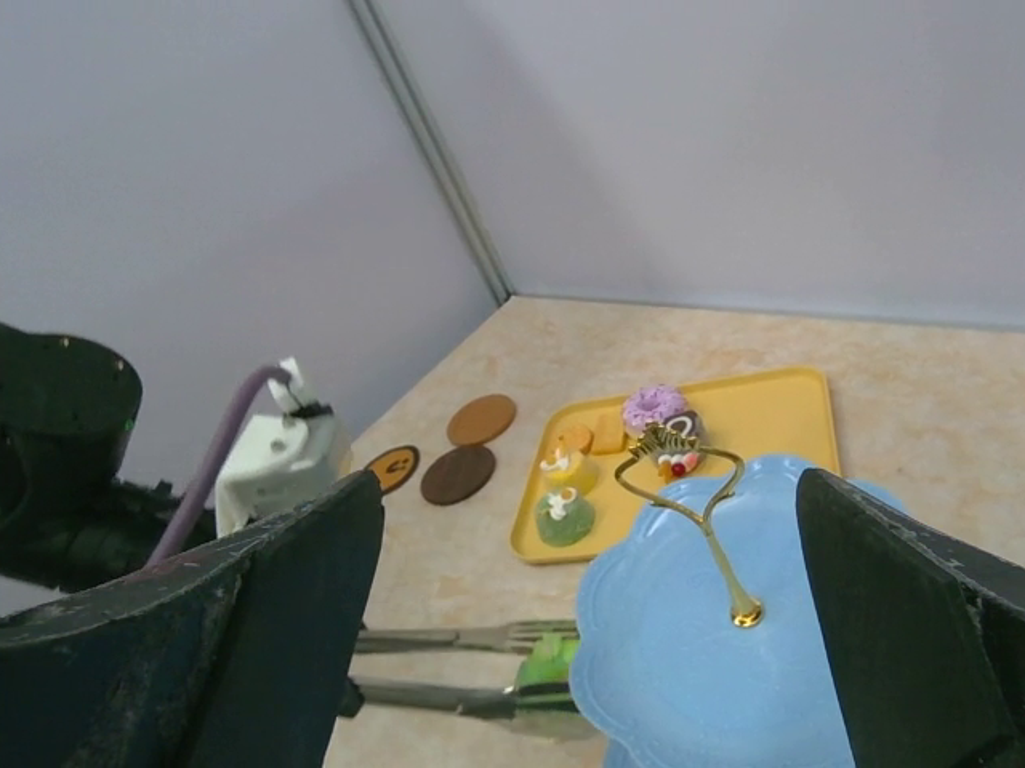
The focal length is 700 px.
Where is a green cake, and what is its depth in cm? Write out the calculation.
Location: (566, 516)
Opposite edges: (551, 492), (576, 542)
Size in pixels = sqrt((576 - 551)^2 + (542 - 492)^2) = 56 px
Physical size: about 5.1 cm
Distance = focal length * physical size / size in pixels = 700 * 5.1 / 56 = 63.7 cm
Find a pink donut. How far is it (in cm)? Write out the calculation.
Location: (655, 404)
Opposite edges: (623, 421), (678, 391)
Size in pixels = sqrt((678 - 623)^2 + (421 - 391)^2) = 63 px
Physical size: about 6.4 cm
Distance = focal length * physical size / size in pixels = 700 * 6.4 / 63 = 71.1 cm
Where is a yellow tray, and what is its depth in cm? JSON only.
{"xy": [764, 412], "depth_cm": 69.5}
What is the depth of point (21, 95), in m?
0.659
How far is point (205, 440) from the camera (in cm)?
82.7
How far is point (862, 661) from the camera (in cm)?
11.5
